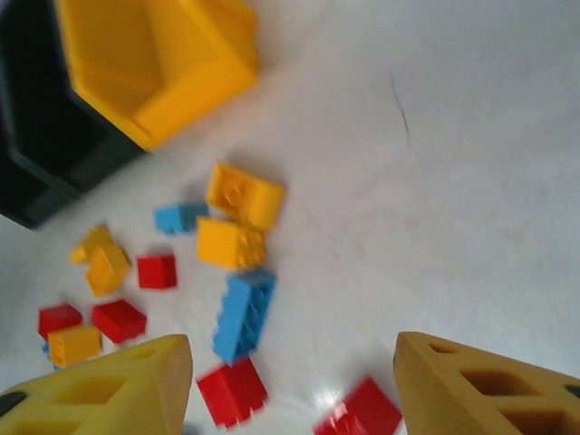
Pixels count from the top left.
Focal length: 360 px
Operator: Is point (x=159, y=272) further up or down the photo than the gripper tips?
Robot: Up
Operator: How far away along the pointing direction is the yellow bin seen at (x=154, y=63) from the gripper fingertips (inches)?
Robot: 10.9 inches
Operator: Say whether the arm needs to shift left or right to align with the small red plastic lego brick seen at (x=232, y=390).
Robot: Left
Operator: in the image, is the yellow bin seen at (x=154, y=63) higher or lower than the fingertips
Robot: Higher
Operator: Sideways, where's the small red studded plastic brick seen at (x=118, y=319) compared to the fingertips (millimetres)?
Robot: Left by 163 millimetres
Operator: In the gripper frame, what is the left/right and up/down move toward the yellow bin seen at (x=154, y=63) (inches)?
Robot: Left by 4.7 inches; up by 2.2 inches
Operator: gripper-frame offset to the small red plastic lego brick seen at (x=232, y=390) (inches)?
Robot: Left by 1.6 inches; down by 6.0 inches; forward by 4.2 inches
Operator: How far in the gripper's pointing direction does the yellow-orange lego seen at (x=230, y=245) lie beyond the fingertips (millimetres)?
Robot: 144 millimetres
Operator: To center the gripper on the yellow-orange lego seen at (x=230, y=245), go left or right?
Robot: Left
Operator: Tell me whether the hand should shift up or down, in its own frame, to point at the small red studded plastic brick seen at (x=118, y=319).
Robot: Down
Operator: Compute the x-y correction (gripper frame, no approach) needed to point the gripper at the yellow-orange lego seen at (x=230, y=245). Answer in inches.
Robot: Left by 1.6 inches; down by 2.0 inches
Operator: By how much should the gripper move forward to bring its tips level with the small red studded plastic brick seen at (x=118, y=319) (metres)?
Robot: 0.194 metres
